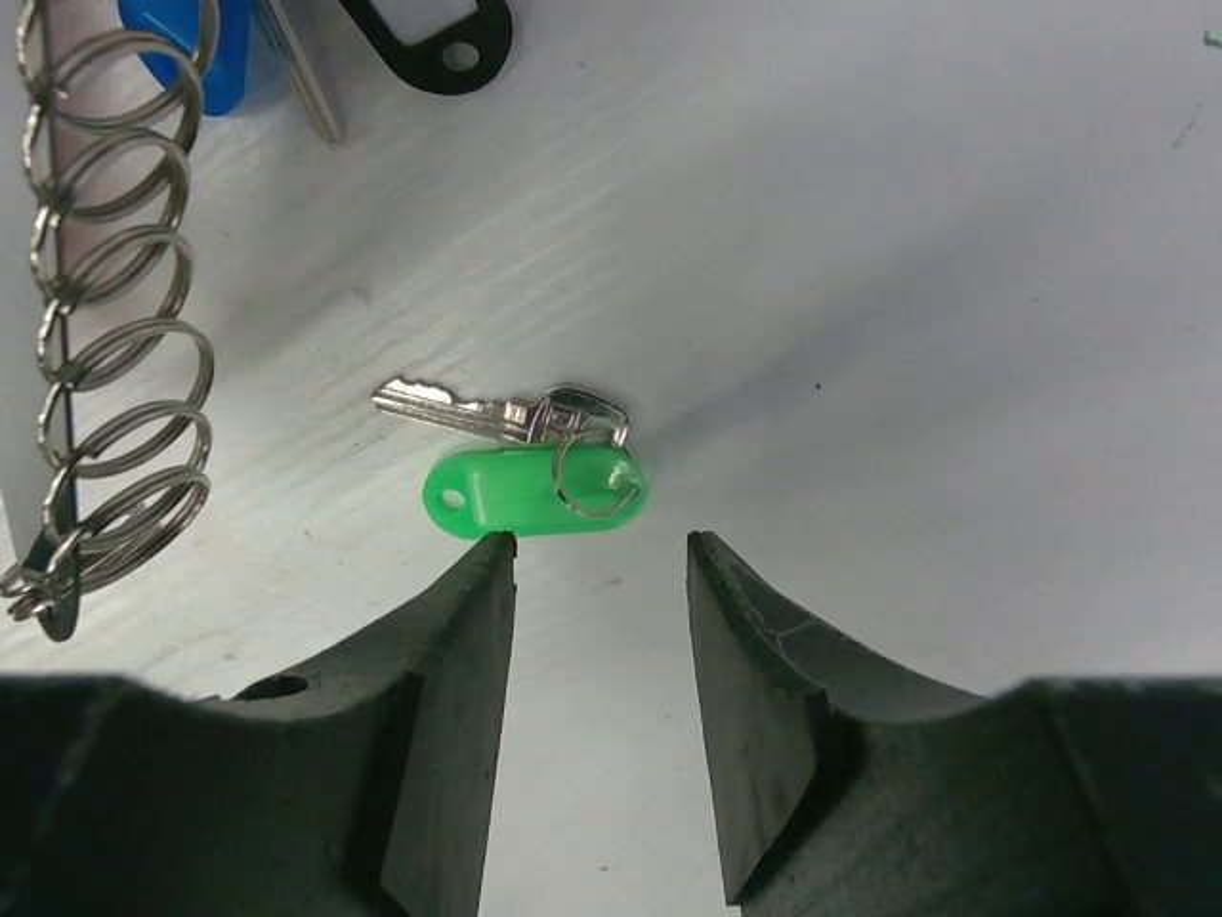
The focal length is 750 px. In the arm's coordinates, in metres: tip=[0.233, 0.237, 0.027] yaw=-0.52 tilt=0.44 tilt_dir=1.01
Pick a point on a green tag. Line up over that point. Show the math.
Green tag: pixel (482, 491)
Where the gripper would land: (601, 507)
Offset right in the picture ~ -0.025 m
Offset up in the picture ~ 0.004 m
Picture right, in the arm's axes = (cos(yaw), sin(yaw)) = (cos(-0.52), sin(-0.52)) = (0.868, -0.497)
Picture up, in the arm's axes = (-sin(yaw), cos(yaw)) = (0.497, 0.868)
Move = offset right * picture right + offset up * picture up = -0.025 * (0.868, -0.497) + 0.004 * (0.497, 0.868) = (-0.020, 0.016) m
Target = tip + move = (0.233, 0.237) + (-0.020, 0.016) = (0.213, 0.253) m
Length of the move = sqrt((-0.020)**2 + 0.016**2) = 0.026 m
Lined up already (within 0.02 m)? 0.026 >= 0.02, so no
